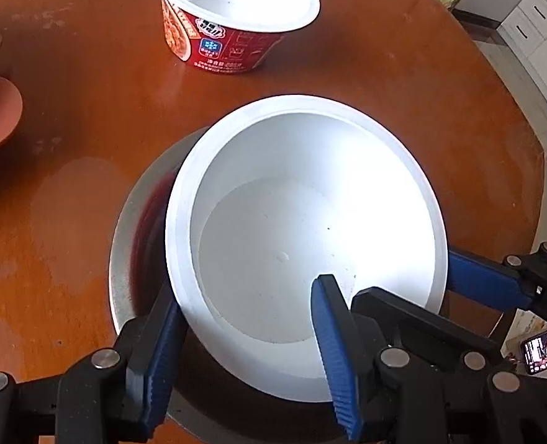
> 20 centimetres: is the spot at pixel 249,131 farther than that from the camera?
no
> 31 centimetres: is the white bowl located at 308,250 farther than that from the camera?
no
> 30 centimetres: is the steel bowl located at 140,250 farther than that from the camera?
no
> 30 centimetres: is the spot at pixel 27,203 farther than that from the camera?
no
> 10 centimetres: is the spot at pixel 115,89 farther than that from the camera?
yes
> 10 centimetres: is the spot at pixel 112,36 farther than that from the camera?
yes
